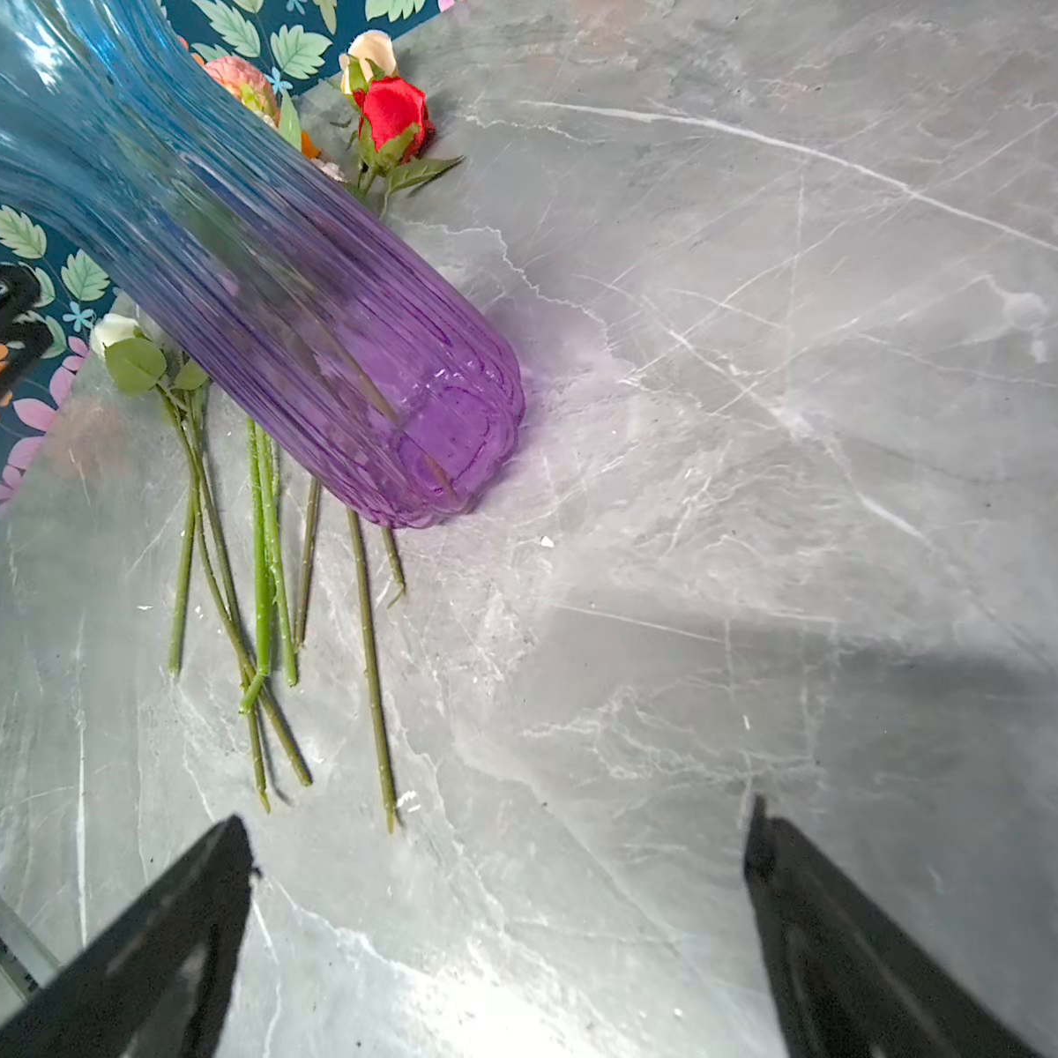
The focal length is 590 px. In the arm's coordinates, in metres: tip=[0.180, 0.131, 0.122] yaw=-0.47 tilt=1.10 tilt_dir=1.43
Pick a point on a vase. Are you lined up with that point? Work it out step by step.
Vase: pixel (48, 104)
Where the gripper would land if it went straight down: (694, 866)
Gap right in the image ~ -0.082 m
Gap up in the image ~ 0.157 m
Image right, in the arm's axes = (cos(yaw), sin(yaw)) = (cos(-0.47), sin(-0.47)) = (0.892, -0.453)
Image up, in the arm's axes = (-sin(yaw), cos(yaw)) = (0.453, 0.892)
Move = gap right * image right + gap up * image up = -0.082 * (0.892, -0.453) + 0.157 * (0.453, 0.892) = (-0.002, 0.177) m
Target = tip + move = (0.180, 0.131) + (-0.002, 0.177) = (0.178, 0.308) m
Distance to move = sqrt((-0.002)**2 + 0.177**2) = 0.177 m
Lined up (within 0.02 m)? 0.177 >= 0.02, so no
